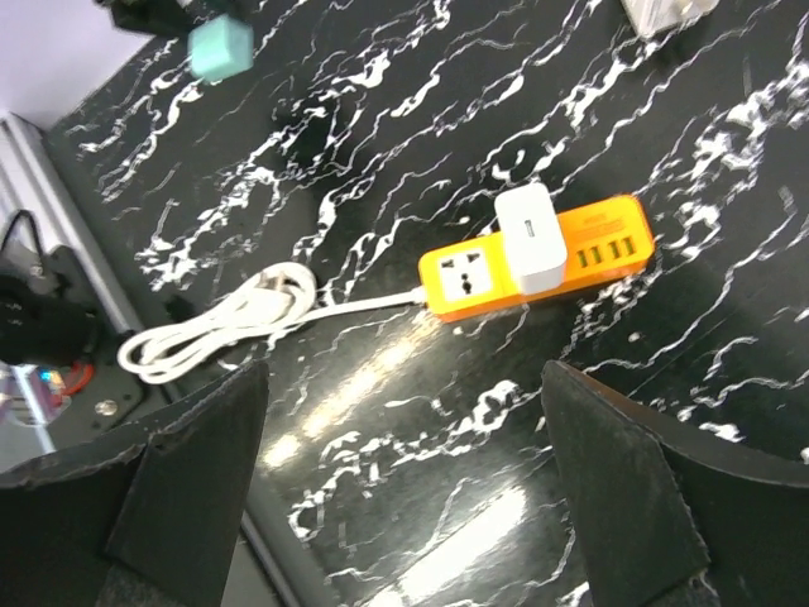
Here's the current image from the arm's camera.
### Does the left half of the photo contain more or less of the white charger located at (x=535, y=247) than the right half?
less

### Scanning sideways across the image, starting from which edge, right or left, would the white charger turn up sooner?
right

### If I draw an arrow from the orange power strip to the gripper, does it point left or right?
left

